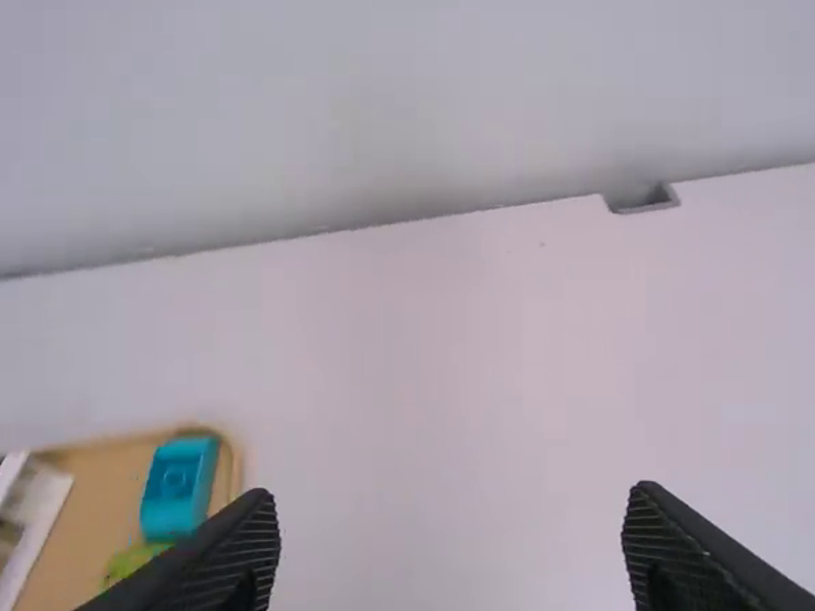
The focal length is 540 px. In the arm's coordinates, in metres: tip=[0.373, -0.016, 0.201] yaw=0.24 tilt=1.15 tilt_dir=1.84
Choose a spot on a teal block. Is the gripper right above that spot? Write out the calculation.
Teal block: at (179, 487)
Where the gripper would land: below the picture
Error right in the picture ≈ -0.170 m
Error up in the picture ≈ 0.090 m
Picture right, in the arm's axes = (cos(yaw), sin(yaw)) = (cos(0.24), sin(0.24)) = (0.971, 0.238)
Picture up, in the arm's axes = (-sin(yaw), cos(yaw)) = (-0.238, 0.971)
Move = error right × picture right + error up × picture up = -0.170 × (0.971, 0.238) + 0.090 × (-0.238, 0.971) = (-0.186, 0.047) m
Goal = tip + move = (0.373, -0.016) + (-0.186, 0.047) = (0.187, 0.031) m
Length of the move = √((-0.186)² + 0.047²) = 0.192 m
Lined up (within 0.02 m)? 0.192 ≥ 0.02, so no
